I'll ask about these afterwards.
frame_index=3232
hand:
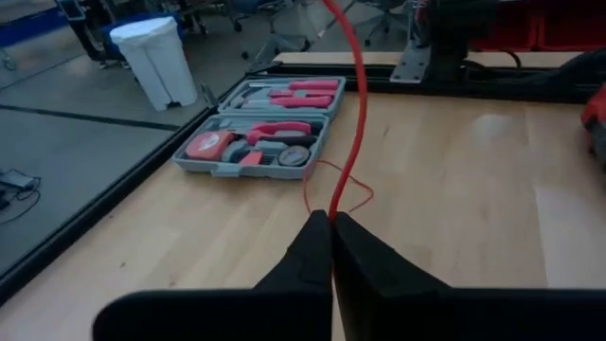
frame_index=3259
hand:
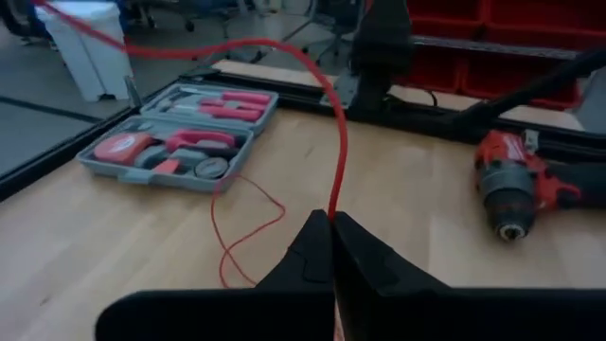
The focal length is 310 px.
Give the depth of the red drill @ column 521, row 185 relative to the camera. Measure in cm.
32.3 cm.
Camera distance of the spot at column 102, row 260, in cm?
29.4 cm.
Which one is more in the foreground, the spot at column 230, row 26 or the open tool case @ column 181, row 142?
The open tool case @ column 181, row 142.
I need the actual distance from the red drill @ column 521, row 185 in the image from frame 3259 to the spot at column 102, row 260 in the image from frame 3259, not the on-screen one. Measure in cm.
43.3 cm.
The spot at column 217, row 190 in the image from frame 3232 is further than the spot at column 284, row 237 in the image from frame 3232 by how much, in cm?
7.4 cm.
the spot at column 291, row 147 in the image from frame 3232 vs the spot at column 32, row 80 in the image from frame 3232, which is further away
The spot at column 32, row 80 in the image from frame 3232.
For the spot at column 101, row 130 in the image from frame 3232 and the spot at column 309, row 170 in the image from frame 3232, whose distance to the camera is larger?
The spot at column 101, row 130 in the image from frame 3232.
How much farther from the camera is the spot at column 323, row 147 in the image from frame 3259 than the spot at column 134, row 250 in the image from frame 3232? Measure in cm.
11.9 cm.
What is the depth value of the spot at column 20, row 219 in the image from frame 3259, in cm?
33.3 cm.
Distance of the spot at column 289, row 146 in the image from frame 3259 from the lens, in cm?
45.9 cm.
